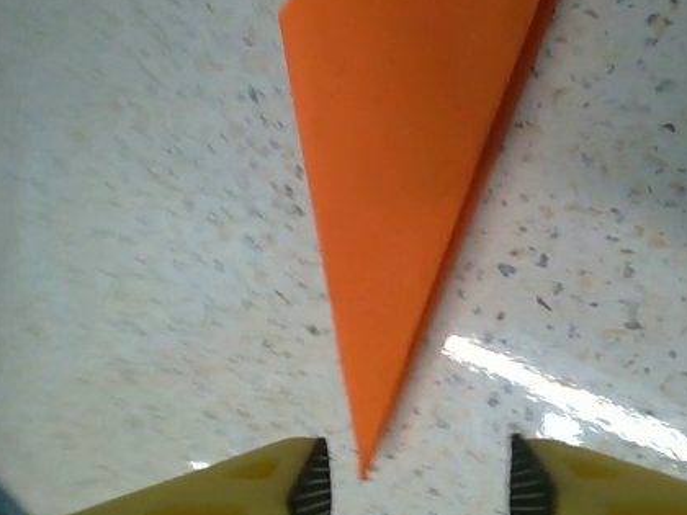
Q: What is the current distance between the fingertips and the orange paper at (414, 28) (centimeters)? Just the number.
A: 10.4
